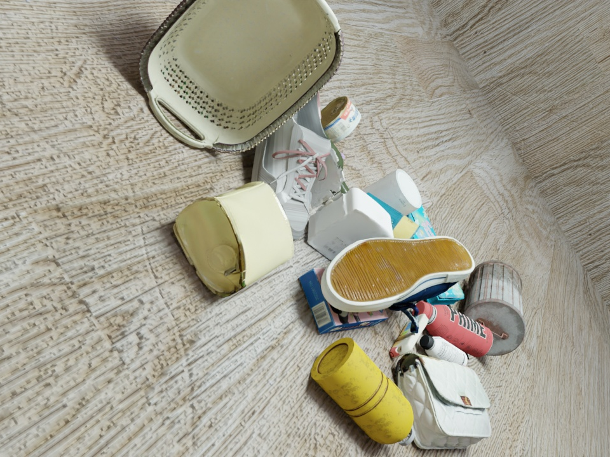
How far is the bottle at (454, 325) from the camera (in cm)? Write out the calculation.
Opposite edges: (416, 306), (492, 344)
Real size across the line of sight ≈ 15.8 cm
Size in pixels = √((492 - 416)² + (344 - 306)²) = 85 px
Focal length ≈ 580 px
Distance from the camera = focal length × real size / size in pixels = 580 × 15.8 / 85 = 107.8 cm
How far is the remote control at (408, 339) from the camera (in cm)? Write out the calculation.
Opposite edges: (421, 314), (393, 359)
Real size across the line of sight ≈ 8.9 cm
Size in pixels = √((421 - 393)² + (359 - 314)²) = 53 px
Distance from the camera = focal length × real size / size in pixels = 580 × 8.9 / 53 = 97.4 cm
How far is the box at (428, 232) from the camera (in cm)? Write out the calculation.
Opposite edges: (407, 214), (449, 305)
Real size across the line of sight ≈ 20.0 cm
Size in pixels = √((449 - 407)² + (305 - 214)²) = 100 px
Distance from the camera = focal length × real size / size in pixels = 580 × 20.0 / 100 = 116.0 cm
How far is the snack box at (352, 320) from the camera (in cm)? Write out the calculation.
Opposite edges: (298, 279), (387, 318)
Real size across the line of sight ≈ 14.3 cm
Size in pixels = √((387 - 298)² + (318 - 279)²) = 97 px
Distance from the camera = focal length × real size / size in pixels = 580 × 14.3 / 97 = 85.5 cm
